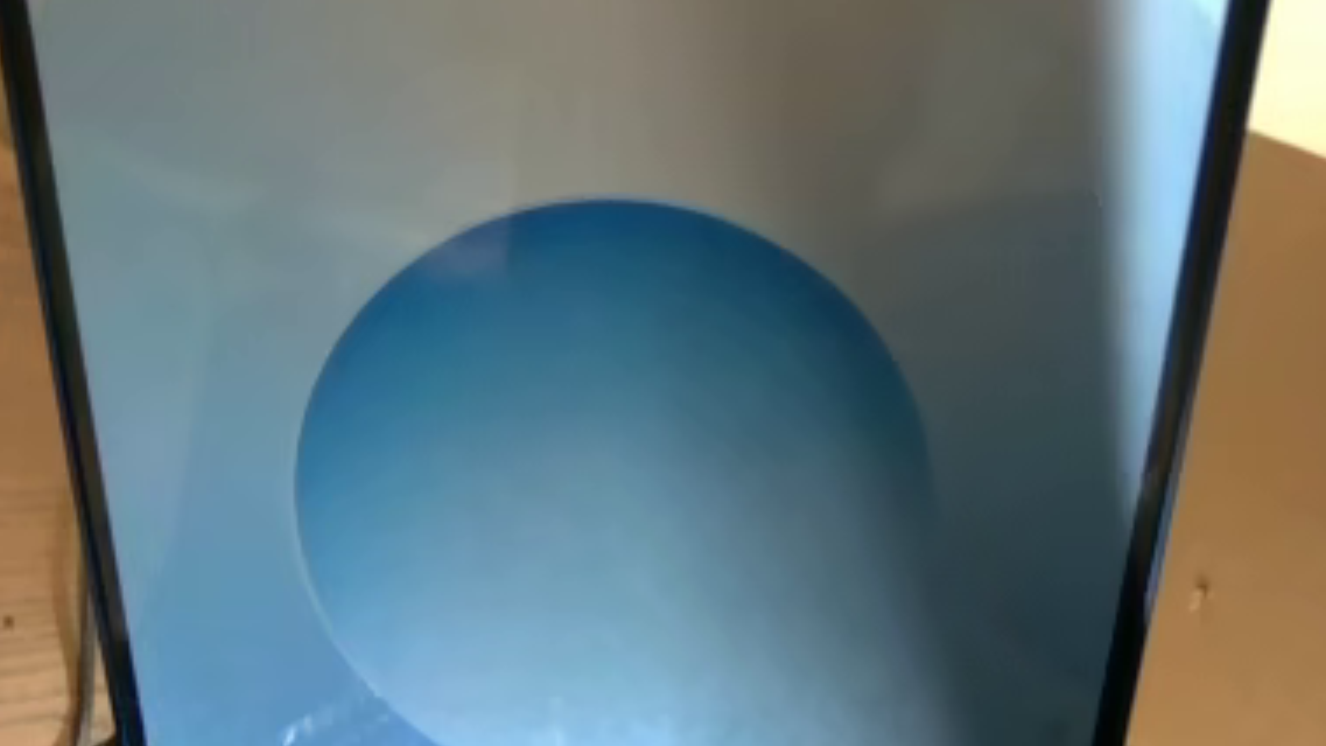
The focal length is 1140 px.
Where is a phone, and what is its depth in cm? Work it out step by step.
Location: (631, 148)
Endpoints: (68, 430), (1180, 430)
Size in the image = 1180 - 68 = 1112 px
Actual size ~ 7.7 cm
Depth = focal length * actual size / size in the image = 1140 * 7.7 / 1112 = 7.9 cm
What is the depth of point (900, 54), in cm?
6.9
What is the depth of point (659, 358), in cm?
7.7
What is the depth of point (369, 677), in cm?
8.6
